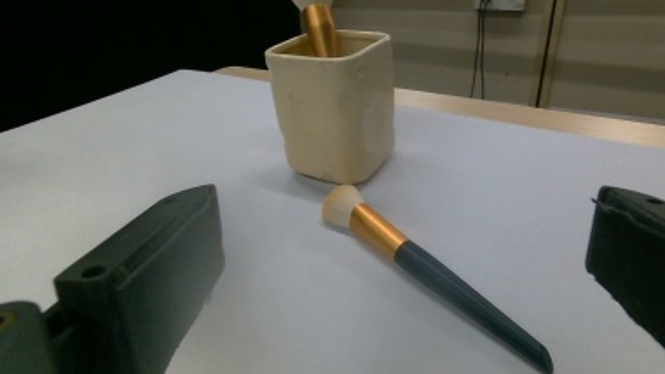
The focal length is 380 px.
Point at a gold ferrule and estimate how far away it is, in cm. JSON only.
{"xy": [374, 229], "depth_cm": 24.8}
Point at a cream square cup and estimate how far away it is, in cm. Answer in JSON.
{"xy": [332, 91], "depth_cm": 26.7}
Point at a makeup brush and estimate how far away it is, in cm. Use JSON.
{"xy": [348, 212], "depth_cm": 26.4}
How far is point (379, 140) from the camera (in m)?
0.32
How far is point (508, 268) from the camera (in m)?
0.23
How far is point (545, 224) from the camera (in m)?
0.26
